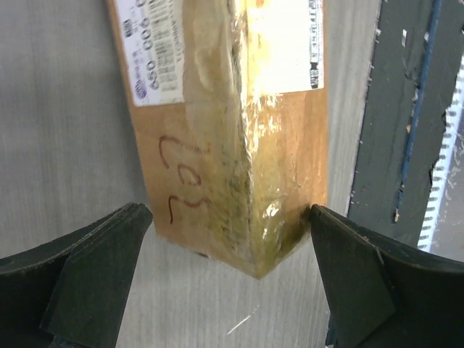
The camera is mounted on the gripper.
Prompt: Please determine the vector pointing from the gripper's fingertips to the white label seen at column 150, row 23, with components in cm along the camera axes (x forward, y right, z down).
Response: (-2.9, -3.2, -8.3)

